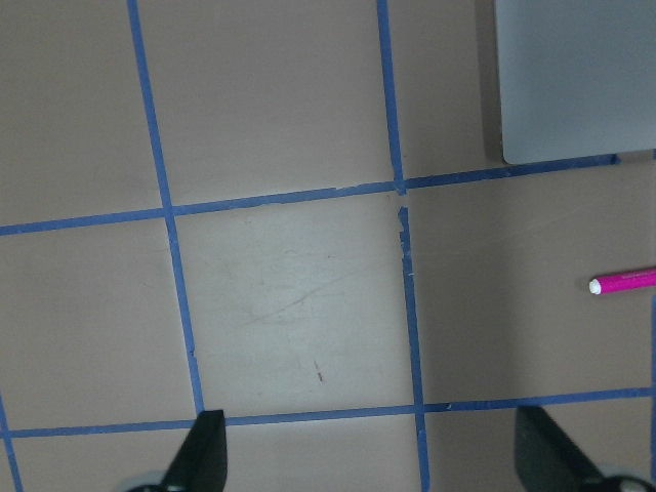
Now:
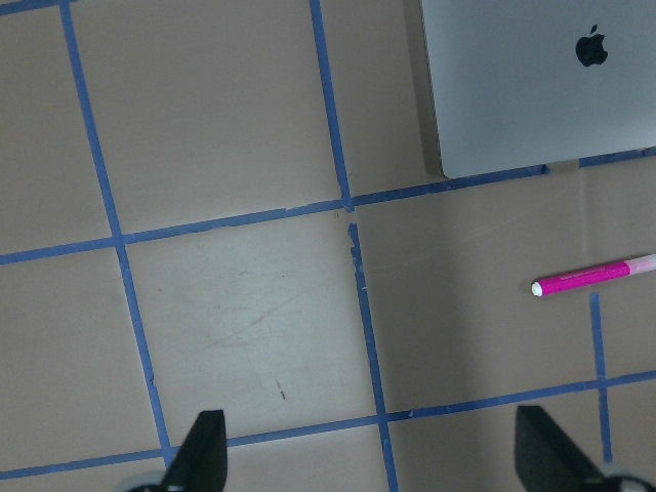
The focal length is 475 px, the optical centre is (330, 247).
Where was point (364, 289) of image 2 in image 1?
[410, 275]
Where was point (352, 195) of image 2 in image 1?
[405, 177]
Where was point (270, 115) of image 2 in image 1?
[325, 91]
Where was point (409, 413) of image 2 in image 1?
[447, 406]
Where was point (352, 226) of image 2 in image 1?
[402, 209]
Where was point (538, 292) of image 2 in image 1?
[596, 290]
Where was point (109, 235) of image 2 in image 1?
[159, 206]
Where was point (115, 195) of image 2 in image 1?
[167, 165]
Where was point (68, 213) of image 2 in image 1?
[121, 181]
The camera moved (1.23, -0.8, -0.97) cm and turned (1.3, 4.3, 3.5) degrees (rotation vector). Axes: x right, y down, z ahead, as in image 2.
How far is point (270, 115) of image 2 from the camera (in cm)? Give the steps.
In image 1: (325, 91)
Lens distortion: small
Corrected for the turn = (325, 91) rotated by (-1.3, -4.3, -3.5) degrees = (280, 104)
Parallax in y = 104 - 115 = -11 px
Pixels from centre = 104 - 247 = -143 px
Depth = (focal length · move down - pixels from centre · move ahead) / parallax = (475 · (-0.8) - (-143) · (-0.97)) / (-11) = (-380 - 138.71) / (-11) = -518.71 / (-11) = 47.2 cm
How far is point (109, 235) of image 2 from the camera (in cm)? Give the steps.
In image 1: (159, 206)
Lens distortion: small
Corrected for the turn = (159, 206) rotated by (-1.3, -4.3, -3.5) degrees = (116, 228)
Parallax in x = 116 - 109 = 7 px, too small to triangulate
Estimated depth ≈ 49.3 cm
